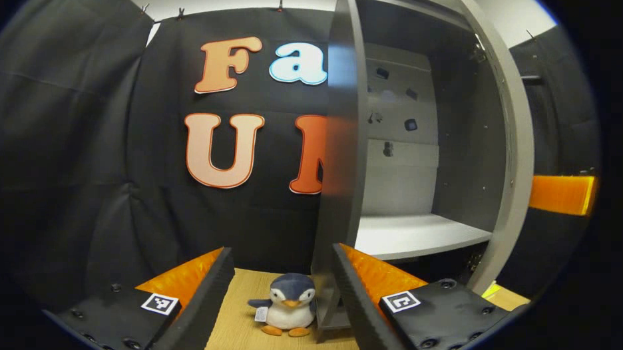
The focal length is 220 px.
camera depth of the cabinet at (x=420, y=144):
56.2 centimetres
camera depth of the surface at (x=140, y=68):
60.4 centimetres
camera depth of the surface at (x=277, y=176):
69.7 centimetres
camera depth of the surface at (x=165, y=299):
6.3 centimetres
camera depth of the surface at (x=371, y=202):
55.4 centimetres
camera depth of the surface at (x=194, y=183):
68.7 centimetres
